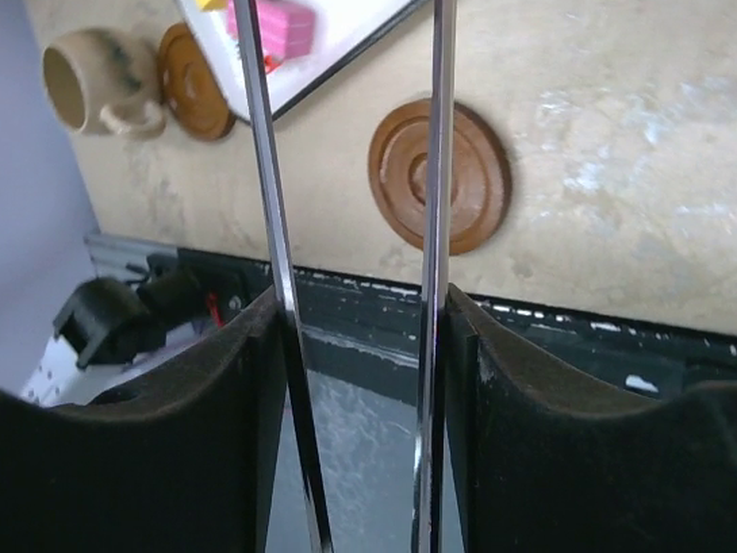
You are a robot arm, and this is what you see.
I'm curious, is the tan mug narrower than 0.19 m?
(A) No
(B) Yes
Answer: B
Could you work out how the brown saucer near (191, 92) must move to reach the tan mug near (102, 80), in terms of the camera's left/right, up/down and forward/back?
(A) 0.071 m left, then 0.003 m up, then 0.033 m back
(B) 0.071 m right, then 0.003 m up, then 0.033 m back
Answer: A
